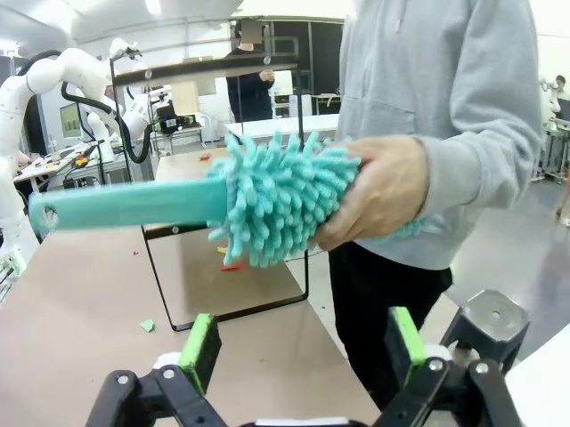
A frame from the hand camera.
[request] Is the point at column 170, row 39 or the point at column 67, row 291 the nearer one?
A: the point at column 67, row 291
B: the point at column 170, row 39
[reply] A: the point at column 67, row 291
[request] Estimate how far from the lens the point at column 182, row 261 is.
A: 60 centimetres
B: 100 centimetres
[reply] A: 60 centimetres
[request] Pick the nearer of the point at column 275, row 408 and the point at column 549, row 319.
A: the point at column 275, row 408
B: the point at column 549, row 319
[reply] A: the point at column 275, row 408
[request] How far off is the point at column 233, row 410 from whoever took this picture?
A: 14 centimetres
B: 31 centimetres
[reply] B: 31 centimetres
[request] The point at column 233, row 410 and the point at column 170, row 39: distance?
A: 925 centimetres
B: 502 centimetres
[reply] B: 502 centimetres
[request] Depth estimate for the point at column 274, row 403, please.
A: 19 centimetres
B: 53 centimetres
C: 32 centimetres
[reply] C: 32 centimetres
